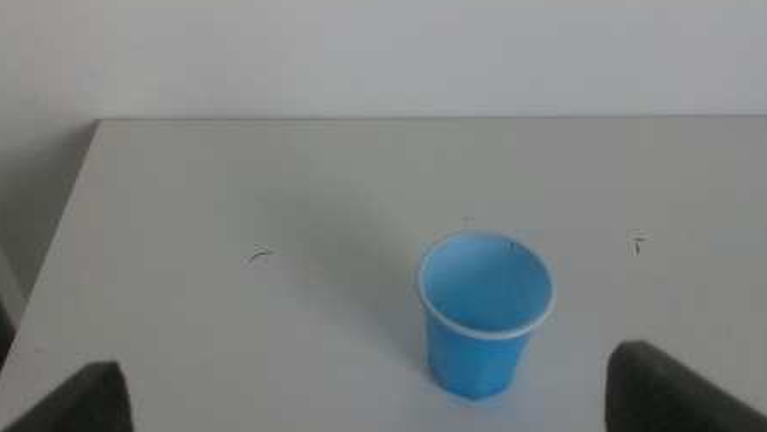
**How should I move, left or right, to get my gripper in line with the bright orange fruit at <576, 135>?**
Not in the image.

**Locate an upright cup and estimate the distance from the camera (mm).**
<485, 314>, 459 mm

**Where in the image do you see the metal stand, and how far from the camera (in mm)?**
No metal stand in this image.

